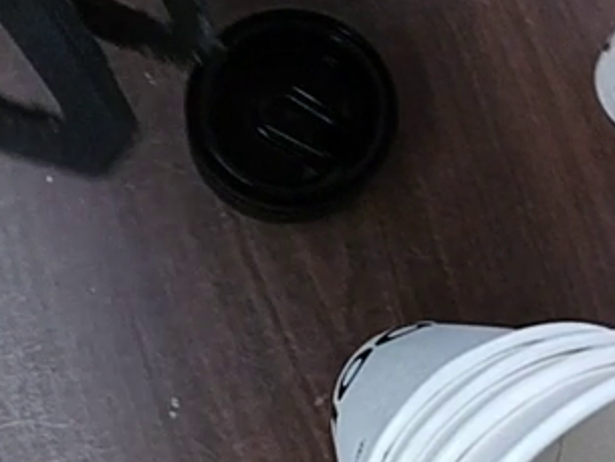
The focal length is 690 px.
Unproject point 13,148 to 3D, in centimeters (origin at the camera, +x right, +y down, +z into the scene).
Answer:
(-6.2, -1.7, 13.5)

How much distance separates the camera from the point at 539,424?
8.4cm

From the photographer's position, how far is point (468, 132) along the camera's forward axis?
0.332m

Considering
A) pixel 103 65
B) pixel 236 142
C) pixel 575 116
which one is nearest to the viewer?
pixel 103 65

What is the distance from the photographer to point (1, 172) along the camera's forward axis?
0.320 metres

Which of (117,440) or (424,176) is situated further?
(424,176)

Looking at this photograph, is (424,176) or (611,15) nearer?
(424,176)

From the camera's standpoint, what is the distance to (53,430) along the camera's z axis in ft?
0.978

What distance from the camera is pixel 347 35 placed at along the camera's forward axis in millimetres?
291

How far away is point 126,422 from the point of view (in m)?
0.300

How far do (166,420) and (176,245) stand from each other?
0.265 feet

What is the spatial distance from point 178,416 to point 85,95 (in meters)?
0.206

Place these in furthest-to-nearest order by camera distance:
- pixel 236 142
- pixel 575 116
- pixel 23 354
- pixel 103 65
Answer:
1. pixel 575 116
2. pixel 23 354
3. pixel 236 142
4. pixel 103 65

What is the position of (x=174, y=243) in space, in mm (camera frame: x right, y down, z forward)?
(-62, 5, 316)

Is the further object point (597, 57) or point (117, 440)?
point (597, 57)

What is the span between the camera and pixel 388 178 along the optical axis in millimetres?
326

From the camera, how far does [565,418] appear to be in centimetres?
8.2

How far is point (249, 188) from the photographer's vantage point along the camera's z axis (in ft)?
0.890

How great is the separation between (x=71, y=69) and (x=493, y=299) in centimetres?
24.2

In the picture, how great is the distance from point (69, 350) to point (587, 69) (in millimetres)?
301

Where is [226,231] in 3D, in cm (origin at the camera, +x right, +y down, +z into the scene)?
(-3.8, 0.0, 31.9)

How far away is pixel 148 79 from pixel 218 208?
0.076 meters

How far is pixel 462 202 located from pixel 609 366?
0.236 metres
